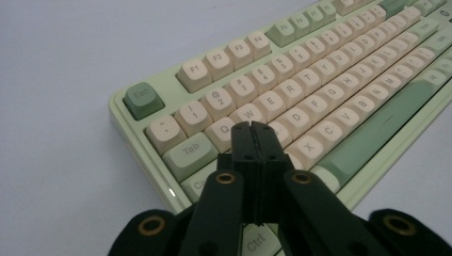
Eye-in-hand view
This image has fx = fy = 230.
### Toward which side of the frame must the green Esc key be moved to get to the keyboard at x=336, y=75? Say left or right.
Right

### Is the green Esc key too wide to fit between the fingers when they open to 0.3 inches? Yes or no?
Yes

